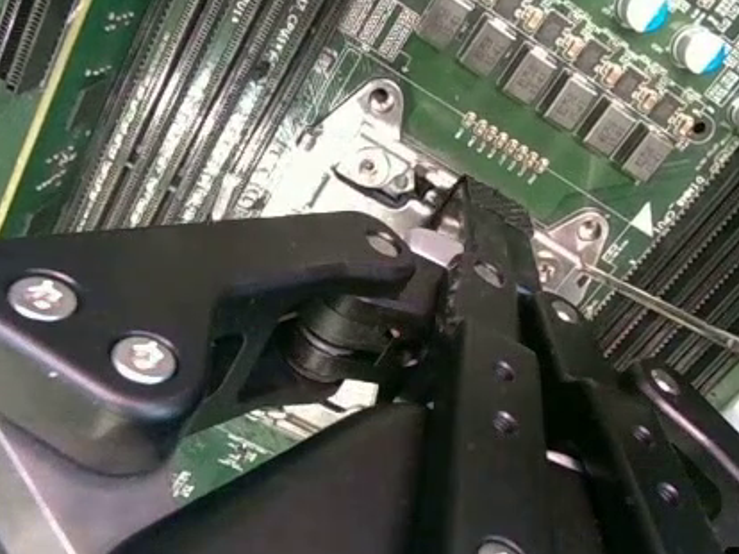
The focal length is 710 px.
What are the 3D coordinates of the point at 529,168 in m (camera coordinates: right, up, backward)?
(0.036, 0.024, -0.157)

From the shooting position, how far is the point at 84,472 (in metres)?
0.071

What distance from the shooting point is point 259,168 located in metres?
0.161

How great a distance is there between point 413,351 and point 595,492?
1.56 inches

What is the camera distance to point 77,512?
0.222 feet

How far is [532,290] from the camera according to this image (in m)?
0.134

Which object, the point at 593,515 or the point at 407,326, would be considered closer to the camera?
the point at 593,515

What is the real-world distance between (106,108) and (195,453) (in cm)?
9.9

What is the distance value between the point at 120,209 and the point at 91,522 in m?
0.112

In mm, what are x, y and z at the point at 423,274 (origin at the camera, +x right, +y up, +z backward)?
(10, 1, -127)

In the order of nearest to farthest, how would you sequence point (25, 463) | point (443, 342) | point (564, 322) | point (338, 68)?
1. point (25, 463)
2. point (443, 342)
3. point (564, 322)
4. point (338, 68)

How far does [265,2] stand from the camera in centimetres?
14.4

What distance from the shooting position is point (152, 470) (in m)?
0.074

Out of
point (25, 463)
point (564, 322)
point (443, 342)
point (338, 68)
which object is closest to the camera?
point (25, 463)

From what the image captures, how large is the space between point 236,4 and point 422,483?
0.107m

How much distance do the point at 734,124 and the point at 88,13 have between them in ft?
0.422

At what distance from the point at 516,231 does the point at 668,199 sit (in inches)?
1.49

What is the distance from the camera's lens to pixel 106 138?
15.9cm

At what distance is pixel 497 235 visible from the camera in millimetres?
145

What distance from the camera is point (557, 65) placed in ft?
0.476

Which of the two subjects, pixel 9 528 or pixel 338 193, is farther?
pixel 338 193

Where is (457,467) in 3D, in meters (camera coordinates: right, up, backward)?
(0.009, -0.020, -0.074)

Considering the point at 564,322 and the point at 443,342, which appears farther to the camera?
the point at 564,322
